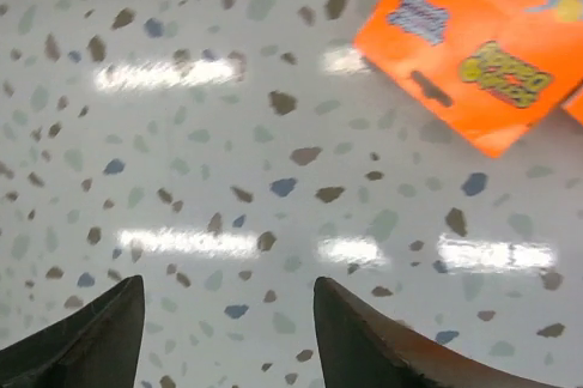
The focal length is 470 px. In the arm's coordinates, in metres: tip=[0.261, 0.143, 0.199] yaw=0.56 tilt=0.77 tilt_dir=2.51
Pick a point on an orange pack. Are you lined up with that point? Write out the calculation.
Orange pack: at (487, 28)
Where the gripper would land if lowered vertically: (323, 214)
Offset right in the picture ~ 0.086 m
Offset up in the picture ~ 0.104 m
Picture right, in the arm's axes = (cos(yaw), sin(yaw)) = (cos(0.56), sin(0.56)) = (0.847, 0.531)
Picture up, in the arm's axes = (-sin(yaw), cos(yaw)) = (-0.531, 0.847)
Move = offset right * picture right + offset up * picture up = 0.086 * (0.847, 0.531) + 0.104 * (-0.531, 0.847) = (0.018, 0.134) m
New position = tip + move = (0.261, 0.143) + (0.018, 0.134) = (0.279, 0.277) m
Length of the move = sqrt(0.018**2 + 0.134**2) = 0.135 m
Lined up (within 0.02 m)? 0.135 >= 0.02, so no
